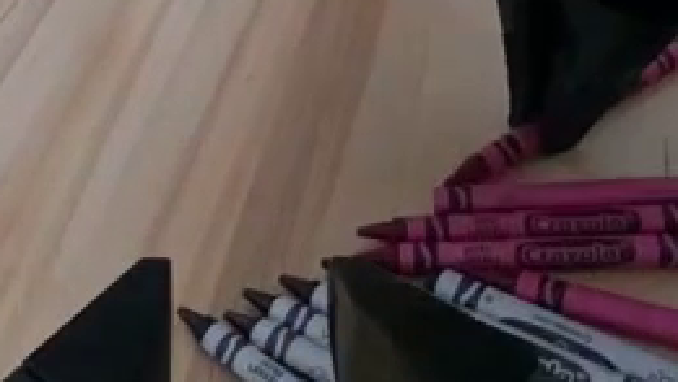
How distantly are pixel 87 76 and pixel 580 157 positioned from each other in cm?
17.7

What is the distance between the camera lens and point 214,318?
232mm

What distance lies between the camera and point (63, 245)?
0.841ft

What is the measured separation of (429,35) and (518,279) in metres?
0.110

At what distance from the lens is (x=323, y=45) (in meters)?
0.310

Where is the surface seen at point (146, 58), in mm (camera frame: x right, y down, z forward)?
(-74, -51, 317)

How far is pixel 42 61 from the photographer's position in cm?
32.3

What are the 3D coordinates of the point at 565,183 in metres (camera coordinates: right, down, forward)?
(0.062, -0.003, 0.251)

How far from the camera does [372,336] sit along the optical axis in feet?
0.298

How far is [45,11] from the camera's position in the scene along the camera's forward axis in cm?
34.6

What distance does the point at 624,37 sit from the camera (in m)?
0.217

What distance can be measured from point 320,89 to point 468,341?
0.707 ft

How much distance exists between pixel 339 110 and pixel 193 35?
2.96 inches

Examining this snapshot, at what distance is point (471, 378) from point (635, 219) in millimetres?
175

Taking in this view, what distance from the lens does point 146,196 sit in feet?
0.878

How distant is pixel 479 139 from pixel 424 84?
31 mm

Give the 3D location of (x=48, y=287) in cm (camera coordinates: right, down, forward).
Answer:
(-8.8, 2.9, 24.6)

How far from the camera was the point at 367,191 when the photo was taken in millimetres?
261
